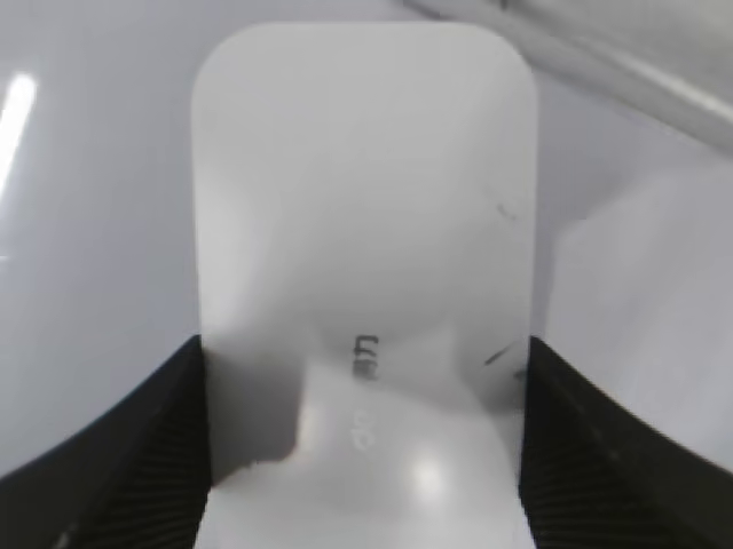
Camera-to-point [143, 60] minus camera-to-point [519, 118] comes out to 61 millimetres.
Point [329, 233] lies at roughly 100 millimetres from the camera.
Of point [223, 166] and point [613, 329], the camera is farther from point [613, 329].
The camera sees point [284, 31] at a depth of 95 millimetres.
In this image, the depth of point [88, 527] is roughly 61 millimetres.
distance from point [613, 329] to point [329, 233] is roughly 116 millimetres
